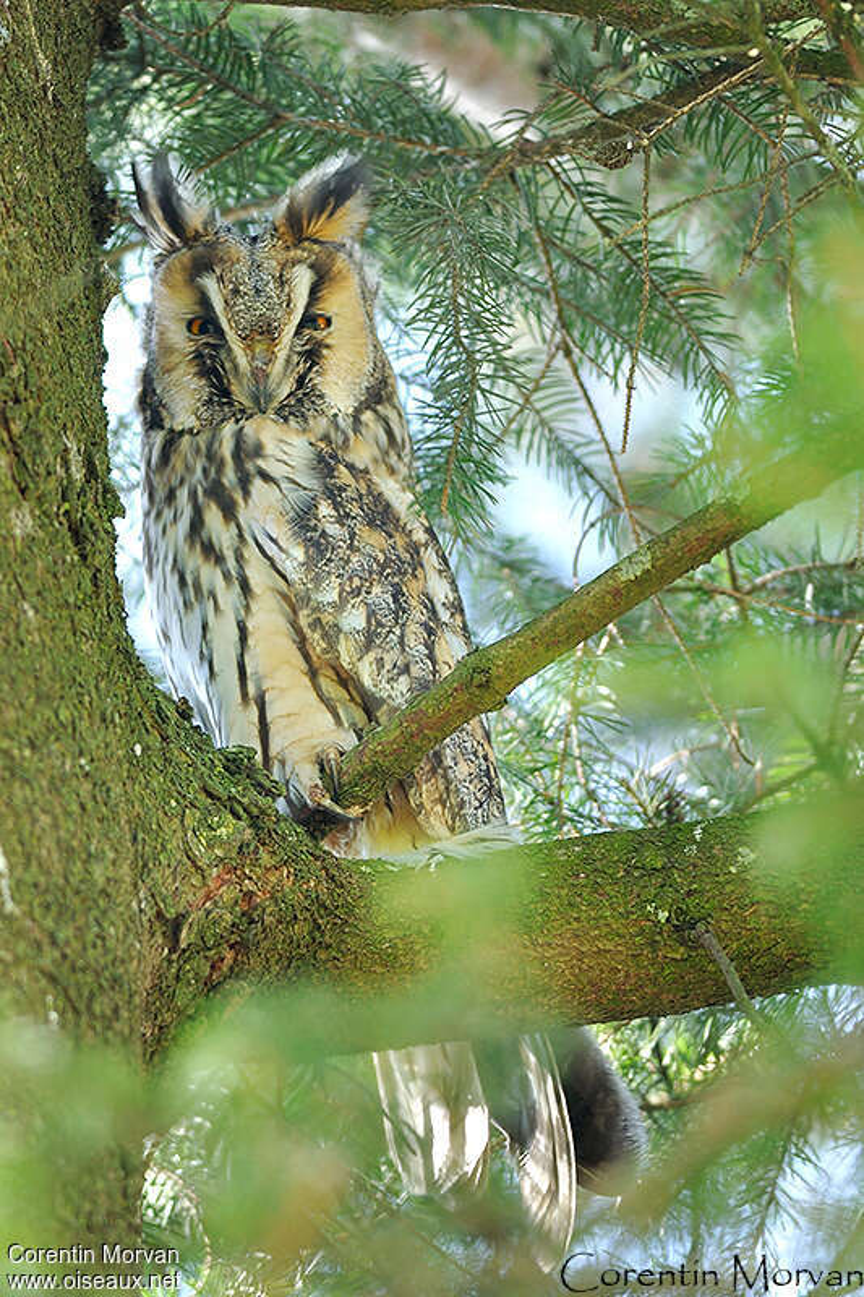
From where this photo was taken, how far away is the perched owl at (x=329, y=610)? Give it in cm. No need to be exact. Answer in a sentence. From the lens, the perched owl at (x=329, y=610) is about 66 cm away.
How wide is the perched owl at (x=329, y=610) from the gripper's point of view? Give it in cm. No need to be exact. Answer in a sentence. From the image, the width of the perched owl at (x=329, y=610) is estimated at 10 cm.
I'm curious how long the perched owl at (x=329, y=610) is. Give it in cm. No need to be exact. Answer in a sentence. In the real world, the longest dimension of the perched owl at (x=329, y=610) is about 40 cm.
